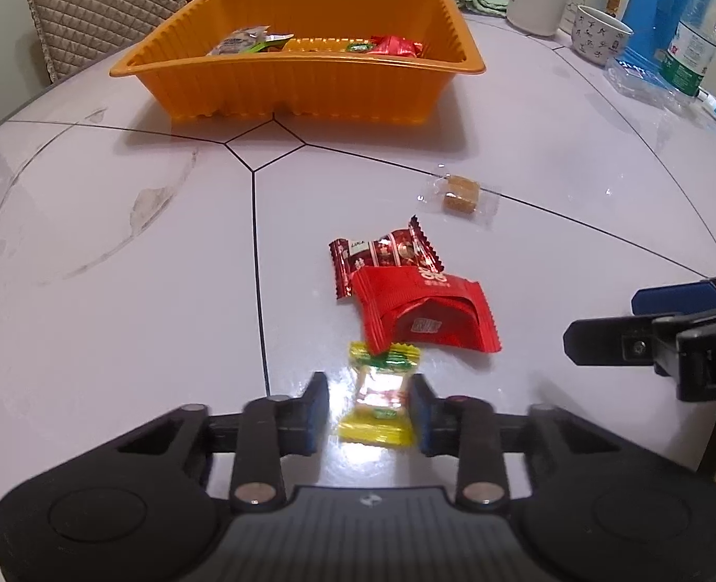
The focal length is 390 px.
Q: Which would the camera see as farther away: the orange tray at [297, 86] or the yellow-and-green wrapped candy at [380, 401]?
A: the orange tray
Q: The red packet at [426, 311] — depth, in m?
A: 0.169 metres
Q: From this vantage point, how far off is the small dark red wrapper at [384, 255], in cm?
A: 19.5 centimetres
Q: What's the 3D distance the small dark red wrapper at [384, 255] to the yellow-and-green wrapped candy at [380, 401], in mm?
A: 77 millimetres
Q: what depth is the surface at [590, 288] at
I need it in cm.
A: 20.9 centimetres
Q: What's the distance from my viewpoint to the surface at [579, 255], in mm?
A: 222 millimetres
